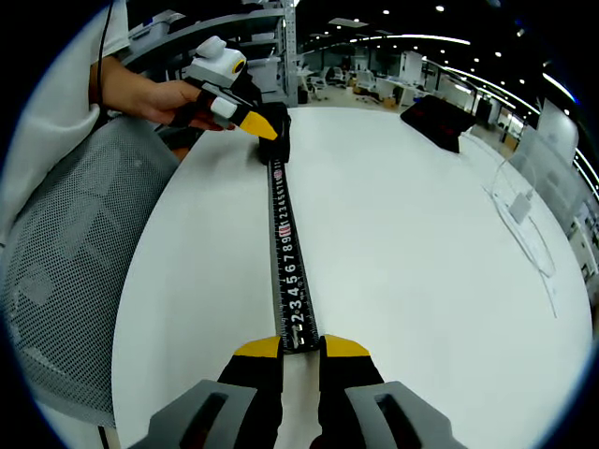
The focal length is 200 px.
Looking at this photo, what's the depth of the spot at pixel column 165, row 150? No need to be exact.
29 cm
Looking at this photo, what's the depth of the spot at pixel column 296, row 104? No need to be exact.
86 cm
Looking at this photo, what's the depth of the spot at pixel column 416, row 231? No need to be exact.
19 cm
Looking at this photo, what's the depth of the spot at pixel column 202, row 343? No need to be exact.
12 cm
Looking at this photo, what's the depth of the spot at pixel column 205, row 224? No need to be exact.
20 cm
